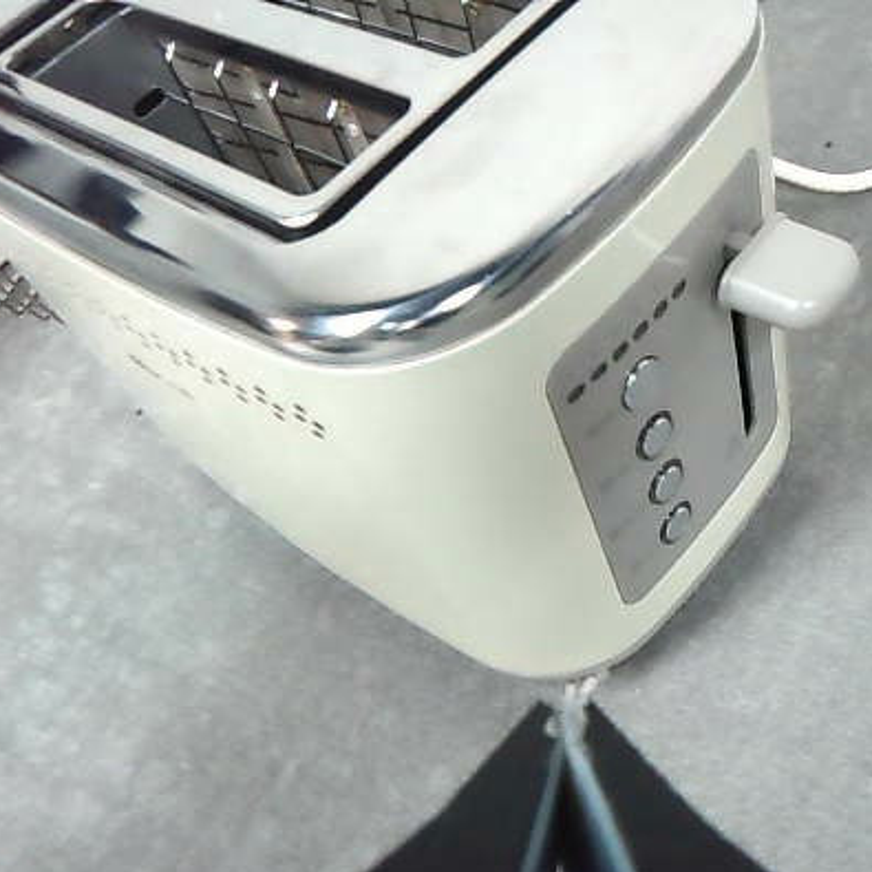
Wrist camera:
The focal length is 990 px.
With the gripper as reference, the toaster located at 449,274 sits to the left.
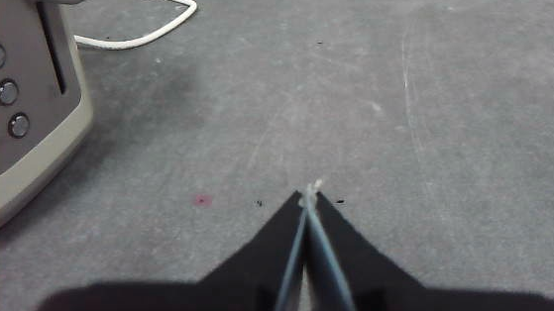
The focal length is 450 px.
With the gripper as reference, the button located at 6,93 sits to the left.
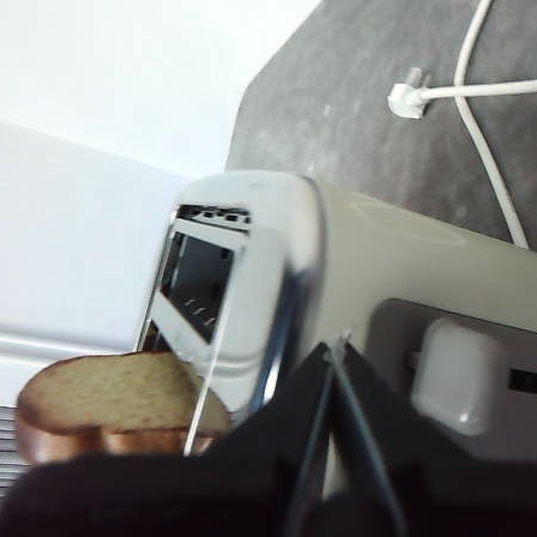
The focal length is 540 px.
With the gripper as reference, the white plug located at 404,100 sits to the right.
